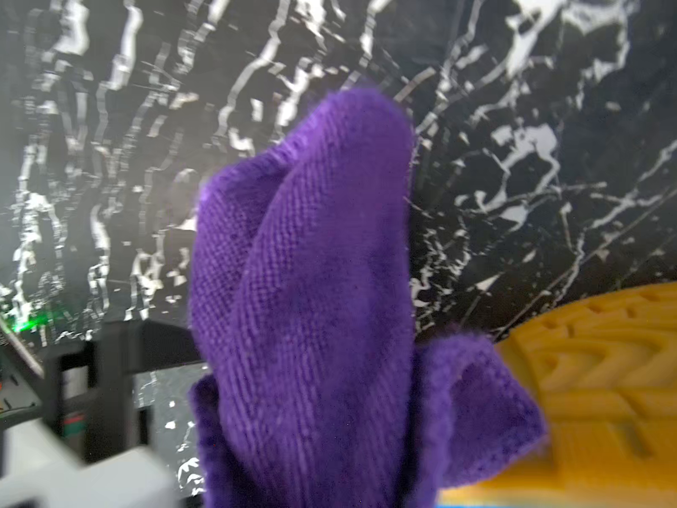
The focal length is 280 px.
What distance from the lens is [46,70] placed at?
206mm

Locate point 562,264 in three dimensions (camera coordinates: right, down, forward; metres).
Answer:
(0.101, 0.004, 0.134)

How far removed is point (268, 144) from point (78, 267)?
8.06 inches

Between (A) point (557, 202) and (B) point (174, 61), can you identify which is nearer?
(A) point (557, 202)

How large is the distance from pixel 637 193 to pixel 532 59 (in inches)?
2.64

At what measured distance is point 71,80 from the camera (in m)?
0.201

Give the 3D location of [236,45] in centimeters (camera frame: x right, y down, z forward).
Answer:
(-5.9, -11.1, 16.1)

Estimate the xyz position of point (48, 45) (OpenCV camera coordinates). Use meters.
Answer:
(-0.217, -0.146, 0.202)

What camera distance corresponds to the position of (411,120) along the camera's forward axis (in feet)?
0.467

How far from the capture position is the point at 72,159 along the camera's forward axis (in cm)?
21.3

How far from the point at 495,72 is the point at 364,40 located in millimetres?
62

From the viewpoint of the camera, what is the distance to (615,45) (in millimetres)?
118

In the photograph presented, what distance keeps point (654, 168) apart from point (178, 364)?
0.210 metres

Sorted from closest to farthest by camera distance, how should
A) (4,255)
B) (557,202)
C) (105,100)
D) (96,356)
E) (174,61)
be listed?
(96,356) → (557,202) → (174,61) → (105,100) → (4,255)

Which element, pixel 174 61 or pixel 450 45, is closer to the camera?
pixel 450 45

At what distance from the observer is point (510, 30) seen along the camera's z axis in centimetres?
12.6

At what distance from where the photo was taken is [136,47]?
18.0cm

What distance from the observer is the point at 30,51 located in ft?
0.683

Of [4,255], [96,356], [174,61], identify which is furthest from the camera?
[4,255]

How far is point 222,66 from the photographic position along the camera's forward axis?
166 millimetres

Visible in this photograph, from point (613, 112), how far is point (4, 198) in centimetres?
43.8

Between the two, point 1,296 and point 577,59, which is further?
point 1,296

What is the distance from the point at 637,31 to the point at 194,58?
0.212 m
